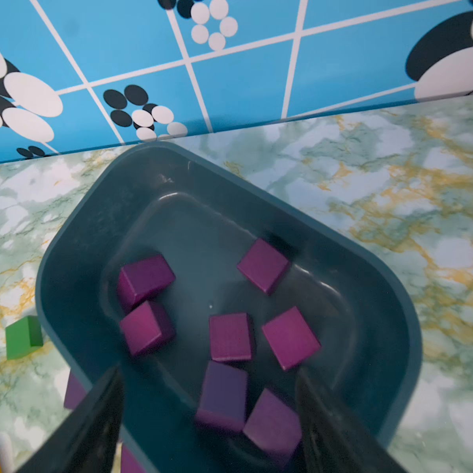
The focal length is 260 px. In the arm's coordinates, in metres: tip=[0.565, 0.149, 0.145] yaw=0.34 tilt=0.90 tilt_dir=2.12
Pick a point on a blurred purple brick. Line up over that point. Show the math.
Blurred purple brick: pixel (221, 397)
Spot straight below the gripper: (240, 369)
Offset right in the picture ≈ -0.014 m
Offset up in the picture ≈ -0.015 m
Picture right, in the arm's axes = (cos(yaw), sin(yaw)) = (cos(0.34), sin(0.34)) = (0.943, 0.333)
Picture up, in the arm's axes = (-sin(yaw), cos(yaw)) = (-0.333, 0.943)
Move = offset right · picture right + offset up · picture up = -0.014 · (0.943, 0.333) + (-0.015) · (-0.333, 0.943) = (-0.008, -0.019) m
Target = tip + move = (0.565, 0.149) + (-0.008, -0.019) = (0.557, 0.130) m
Length of the move = √((-0.008)² + (-0.019)²) = 0.021 m
Lined up to begin with (within 0.02 m)? 0.021 ≥ 0.02, so no
